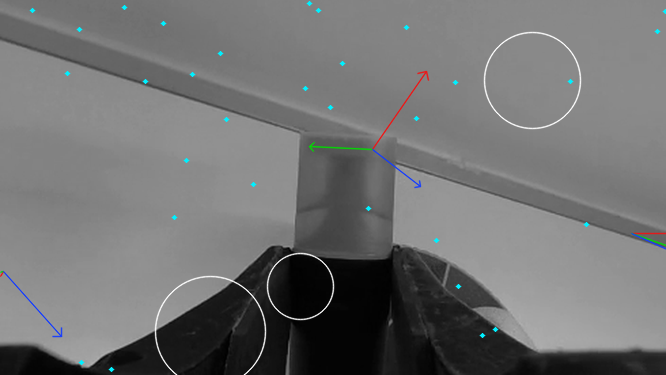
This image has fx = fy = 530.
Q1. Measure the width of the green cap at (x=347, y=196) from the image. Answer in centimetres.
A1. The width of the green cap at (x=347, y=196) is 2.4 centimetres.

